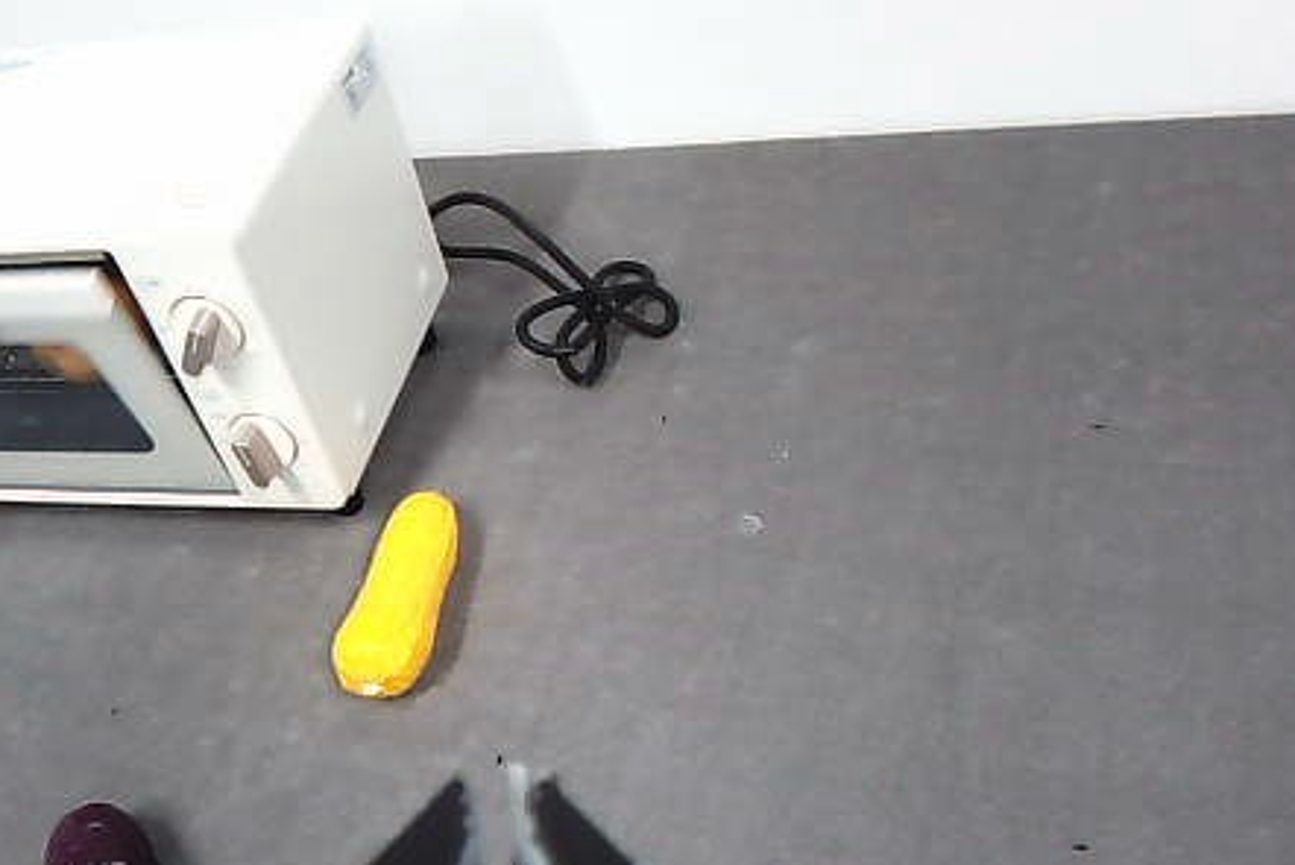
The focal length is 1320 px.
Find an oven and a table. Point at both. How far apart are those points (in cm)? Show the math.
Oven: pixel (80, 180), depth: about 65.0 cm
Table: pixel (1015, 502), depth: about 64.9 cm
Offset across the image: about 48.5 cm
Depth offset = 65.0 - 64.9 = 0.1 cm
Distance = sqrt(offset across the image^2 + depth offset^2) = sqrt(48.5^2 + 0.1^2) = 48.5 cm
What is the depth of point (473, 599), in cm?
68.6
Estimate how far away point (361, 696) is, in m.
0.658
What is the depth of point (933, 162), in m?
0.858
